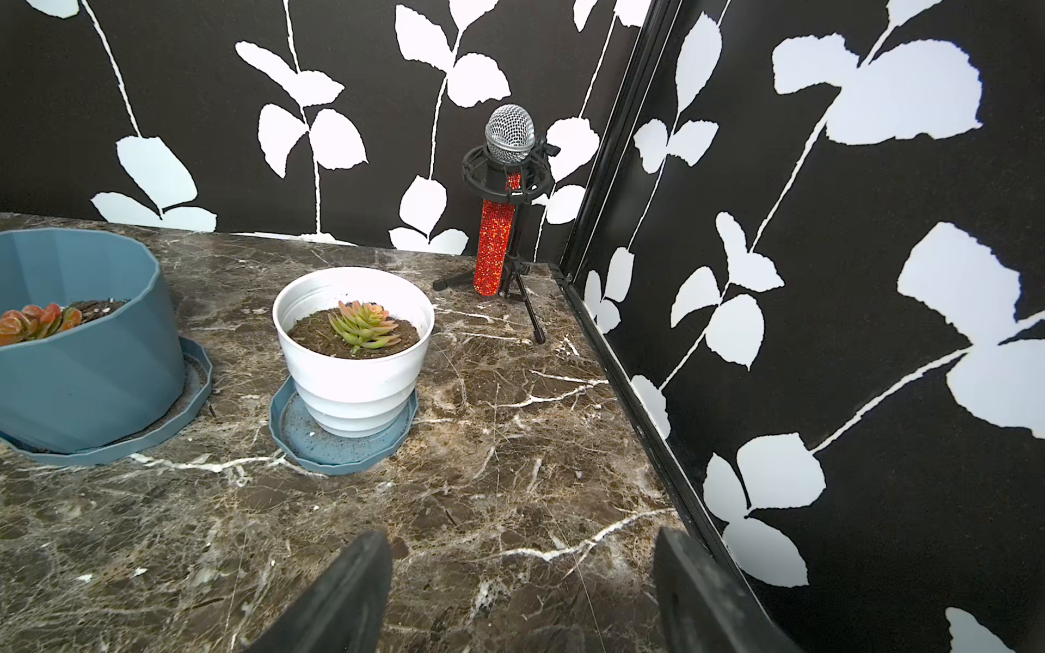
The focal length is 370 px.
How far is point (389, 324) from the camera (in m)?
0.349
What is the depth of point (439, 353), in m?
0.483
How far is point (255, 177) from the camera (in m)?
0.544
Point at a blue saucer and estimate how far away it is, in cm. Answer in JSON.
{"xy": [332, 454], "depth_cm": 34.7}
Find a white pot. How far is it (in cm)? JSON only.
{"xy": [354, 393], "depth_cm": 30.3}
